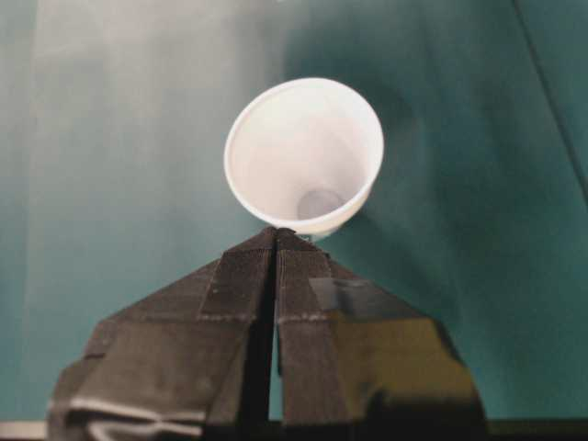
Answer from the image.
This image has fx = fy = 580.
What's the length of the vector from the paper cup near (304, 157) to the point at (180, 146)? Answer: About 9.3 cm, straight-line.
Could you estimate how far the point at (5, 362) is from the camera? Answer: It's about 34.0 cm away.
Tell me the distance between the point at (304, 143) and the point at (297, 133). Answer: Looks like 1.1 cm.
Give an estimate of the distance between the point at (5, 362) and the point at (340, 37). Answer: About 29.7 cm, straight-line.
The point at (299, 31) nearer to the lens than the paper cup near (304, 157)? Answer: no
